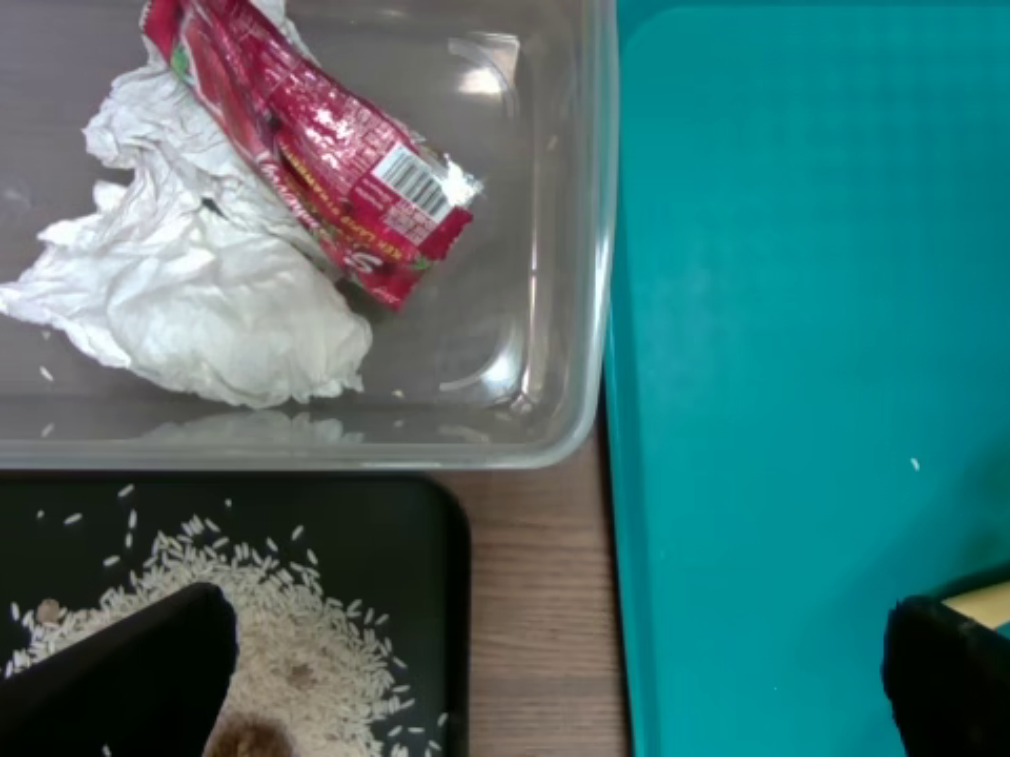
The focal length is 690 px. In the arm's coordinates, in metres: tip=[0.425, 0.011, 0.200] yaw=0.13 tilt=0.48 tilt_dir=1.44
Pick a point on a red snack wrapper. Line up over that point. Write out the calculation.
Red snack wrapper: at (379, 196)
Where the gripper would land: (495, 463)
Offset right in the image ~ -0.047 m
Offset up in the image ~ 0.106 m
Image right, in the arm's axes = (cos(yaw), sin(yaw)) = (cos(0.13), sin(0.13)) = (0.992, 0.130)
Image up, in the arm's axes = (-sin(yaw), cos(yaw)) = (-0.130, 0.992)
Move = offset right * image right + offset up * image up = -0.047 * (0.992, 0.130) + 0.106 * (-0.130, 0.992) = (-0.060, 0.099) m
Goal = tip + move = (0.425, 0.011) + (-0.060, 0.099) = (0.365, 0.110) m
Length of the move = sqrt((-0.060)**2 + 0.099**2) = 0.116 m
Lined up to begin with (within 0.02 m)? 0.116 >= 0.02, so no
